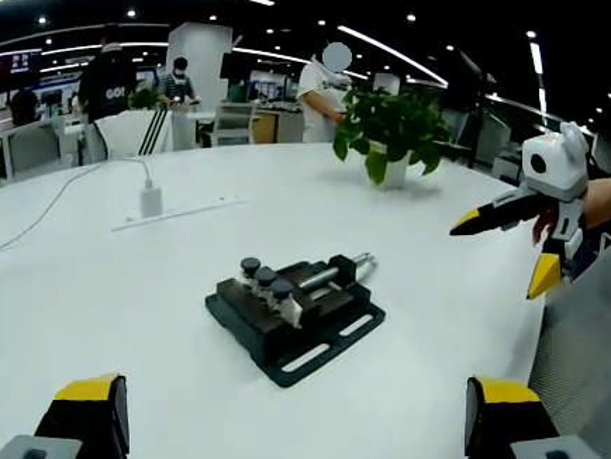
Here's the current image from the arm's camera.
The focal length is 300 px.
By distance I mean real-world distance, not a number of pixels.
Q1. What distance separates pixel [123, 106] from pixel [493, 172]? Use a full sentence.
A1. The estimated distance from pixel [493, 172] to pixel [123, 106] is 515.6 centimetres.

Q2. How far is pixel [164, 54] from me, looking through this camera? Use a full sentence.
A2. The estimated depth of pixel [164, 54] from the camera is 472.9 centimetres.

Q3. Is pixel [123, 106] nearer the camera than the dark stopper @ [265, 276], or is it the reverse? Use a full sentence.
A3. Of pixel [123, 106] and the dark stopper @ [265, 276], the camera is closer to the dark stopper @ [265, 276].

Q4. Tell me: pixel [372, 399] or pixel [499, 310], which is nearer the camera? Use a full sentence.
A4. Between pixel [372, 399] and pixel [499, 310], the one closer to the camera is pixel [372, 399].

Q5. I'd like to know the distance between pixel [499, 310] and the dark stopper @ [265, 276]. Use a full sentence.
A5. Measured point to point, pixel [499, 310] and the dark stopper @ [265, 276] are 33.0 centimetres apart.

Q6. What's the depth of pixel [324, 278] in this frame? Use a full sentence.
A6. From where the picture was taken, pixel [324, 278] is about 30.7 centimetres away.

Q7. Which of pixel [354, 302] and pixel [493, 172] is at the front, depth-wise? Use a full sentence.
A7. In the comparison between pixel [354, 302] and pixel [493, 172], the closer to the camera is pixel [354, 302].

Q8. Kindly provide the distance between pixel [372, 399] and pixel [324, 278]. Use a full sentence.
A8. The distance of pixel [372, 399] from pixel [324, 278] is about 13.4 centimetres.

